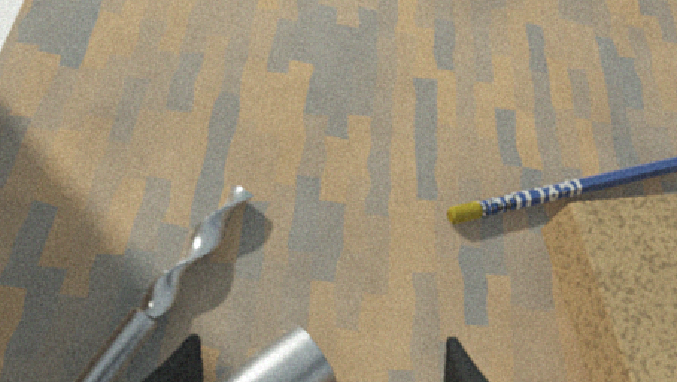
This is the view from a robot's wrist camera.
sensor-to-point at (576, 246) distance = 216 millimetres
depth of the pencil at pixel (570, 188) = 247 millimetres
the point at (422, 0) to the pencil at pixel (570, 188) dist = 135 millimetres
